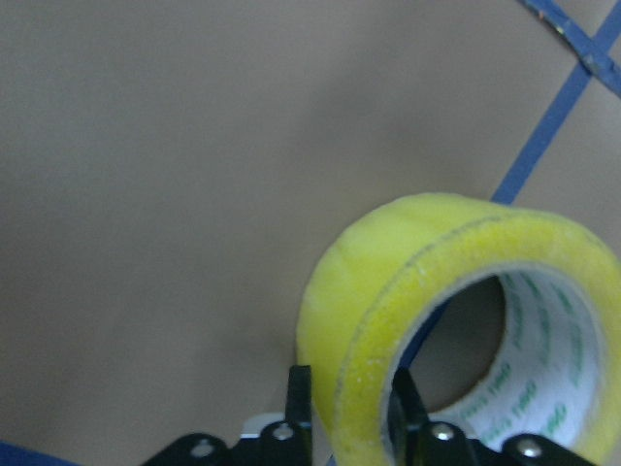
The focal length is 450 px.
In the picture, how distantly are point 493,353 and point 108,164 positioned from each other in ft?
0.588

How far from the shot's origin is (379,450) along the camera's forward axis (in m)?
0.139

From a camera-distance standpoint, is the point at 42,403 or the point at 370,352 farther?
the point at 42,403

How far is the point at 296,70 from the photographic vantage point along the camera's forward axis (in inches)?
6.38

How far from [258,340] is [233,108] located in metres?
0.088

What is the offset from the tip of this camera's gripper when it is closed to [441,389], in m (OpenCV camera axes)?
(0.046, 0.013, 0.042)

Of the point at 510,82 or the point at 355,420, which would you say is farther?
the point at 510,82

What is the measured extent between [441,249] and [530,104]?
0.097 m

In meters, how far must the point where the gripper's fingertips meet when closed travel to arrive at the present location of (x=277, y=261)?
0.055

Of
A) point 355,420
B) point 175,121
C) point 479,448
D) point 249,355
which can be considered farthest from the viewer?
point 249,355

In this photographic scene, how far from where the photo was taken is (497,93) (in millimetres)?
184

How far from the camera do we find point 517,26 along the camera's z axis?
0.181 m

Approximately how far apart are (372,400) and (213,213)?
8.4cm

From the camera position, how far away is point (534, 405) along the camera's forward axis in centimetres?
17.9

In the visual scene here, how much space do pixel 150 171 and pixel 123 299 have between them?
47mm

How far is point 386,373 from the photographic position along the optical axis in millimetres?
134

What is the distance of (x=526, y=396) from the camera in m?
0.183

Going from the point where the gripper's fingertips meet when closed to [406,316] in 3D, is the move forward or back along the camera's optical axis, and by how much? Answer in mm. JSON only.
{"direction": "back", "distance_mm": 28}

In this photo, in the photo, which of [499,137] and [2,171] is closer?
[2,171]

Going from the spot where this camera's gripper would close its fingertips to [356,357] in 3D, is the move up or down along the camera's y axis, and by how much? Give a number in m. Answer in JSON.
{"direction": "up", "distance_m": 0.022}

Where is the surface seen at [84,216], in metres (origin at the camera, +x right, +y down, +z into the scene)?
(-0.078, -0.006, 0.153)

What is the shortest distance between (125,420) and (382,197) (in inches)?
5.12

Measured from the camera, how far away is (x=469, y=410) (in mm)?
198

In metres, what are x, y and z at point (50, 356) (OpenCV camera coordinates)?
(-0.093, 0.044, 0.157)

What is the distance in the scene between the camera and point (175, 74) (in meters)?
0.152

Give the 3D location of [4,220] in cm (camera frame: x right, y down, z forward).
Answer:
(-10.2, -0.4, 14.7)

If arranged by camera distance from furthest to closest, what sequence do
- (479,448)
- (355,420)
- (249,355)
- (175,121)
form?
1. (249,355)
2. (175,121)
3. (355,420)
4. (479,448)
